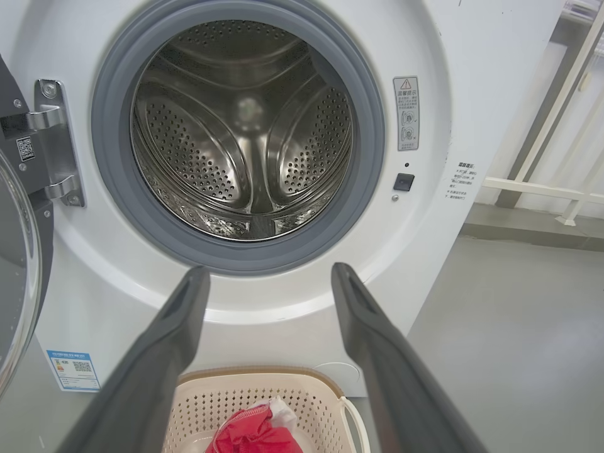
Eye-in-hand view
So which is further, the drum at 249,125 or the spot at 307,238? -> The drum at 249,125 is further.
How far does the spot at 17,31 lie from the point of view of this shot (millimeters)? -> About 240mm from the camera.
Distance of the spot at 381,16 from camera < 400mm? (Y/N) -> Y.
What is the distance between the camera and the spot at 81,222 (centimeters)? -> Depth: 35.9cm.
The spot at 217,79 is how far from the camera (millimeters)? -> Around 580mm.
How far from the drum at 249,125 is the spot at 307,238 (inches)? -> 14.7in
